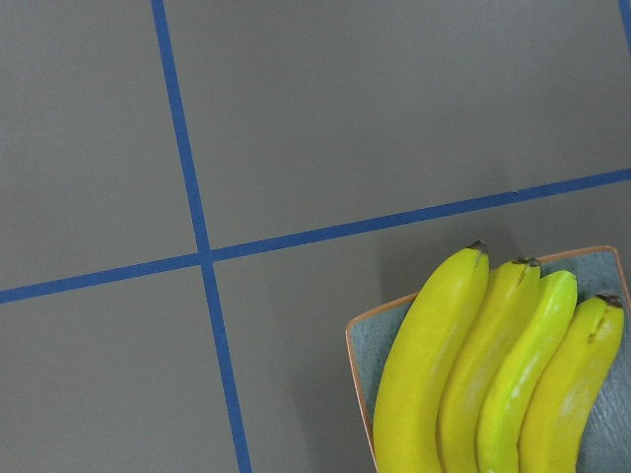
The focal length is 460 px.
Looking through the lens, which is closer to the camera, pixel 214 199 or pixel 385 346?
pixel 385 346

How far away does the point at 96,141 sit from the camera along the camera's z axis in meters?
0.381

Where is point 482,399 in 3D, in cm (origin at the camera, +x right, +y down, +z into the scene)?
(11.4, 11.0, 31.2)

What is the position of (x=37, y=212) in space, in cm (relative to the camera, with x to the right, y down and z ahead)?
(-22.9, -2.1, 37.6)

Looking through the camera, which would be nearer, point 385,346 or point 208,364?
point 385,346

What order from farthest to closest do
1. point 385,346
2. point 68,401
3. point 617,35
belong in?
point 617,35
point 68,401
point 385,346

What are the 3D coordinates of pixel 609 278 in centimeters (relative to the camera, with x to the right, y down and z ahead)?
(21.6, 2.9, 33.6)

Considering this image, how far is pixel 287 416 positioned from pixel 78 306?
7.65 inches

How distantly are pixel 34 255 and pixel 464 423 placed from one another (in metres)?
0.356

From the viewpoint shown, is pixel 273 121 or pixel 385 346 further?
pixel 273 121

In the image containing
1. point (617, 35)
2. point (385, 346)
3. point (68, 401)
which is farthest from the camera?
point (617, 35)

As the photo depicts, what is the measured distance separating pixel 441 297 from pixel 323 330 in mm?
119

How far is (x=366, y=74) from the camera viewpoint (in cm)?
39.4

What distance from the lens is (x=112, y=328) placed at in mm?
376

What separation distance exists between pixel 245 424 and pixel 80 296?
0.566 ft

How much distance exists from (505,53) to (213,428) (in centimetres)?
40.6

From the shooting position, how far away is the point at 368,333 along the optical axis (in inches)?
12.67

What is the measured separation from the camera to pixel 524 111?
39.9 cm

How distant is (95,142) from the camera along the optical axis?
381 millimetres

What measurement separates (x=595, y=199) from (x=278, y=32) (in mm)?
312

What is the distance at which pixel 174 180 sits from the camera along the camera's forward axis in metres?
0.383

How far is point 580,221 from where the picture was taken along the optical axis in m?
0.398

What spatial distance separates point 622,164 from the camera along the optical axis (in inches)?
15.82
